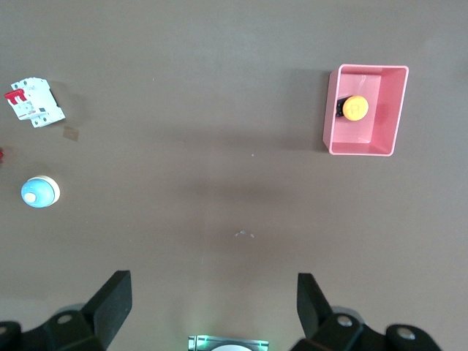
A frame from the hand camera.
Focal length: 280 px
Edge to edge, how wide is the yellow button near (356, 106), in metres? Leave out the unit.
0.040
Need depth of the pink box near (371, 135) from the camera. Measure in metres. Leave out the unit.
0.536
